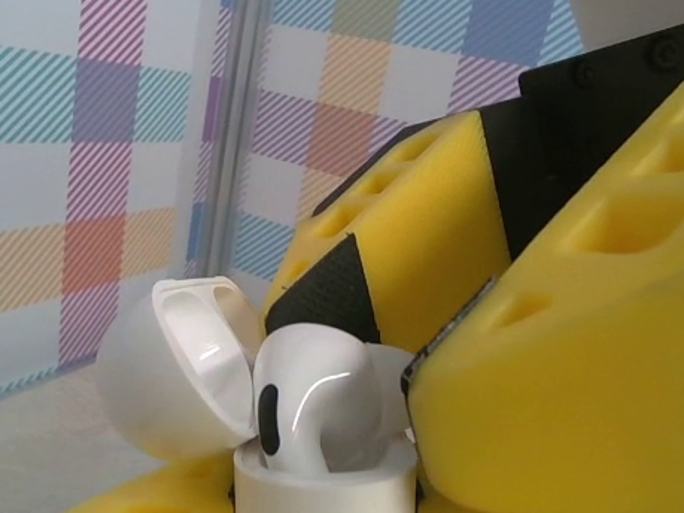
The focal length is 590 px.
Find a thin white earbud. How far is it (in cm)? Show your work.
Pixel: (318, 389)
Edges: (255, 404), (381, 392)
Span in the image = sqrt((381 - 255)^2 + (404 - 392)^2) = 127 px
Physical span ≈ 1.5 cm
Distance = focal length * physical span / span in the image = 590 * 1.5 / 127 = 7.0 cm
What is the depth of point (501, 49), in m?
0.659
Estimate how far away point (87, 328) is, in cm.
71.8
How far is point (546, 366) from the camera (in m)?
0.052
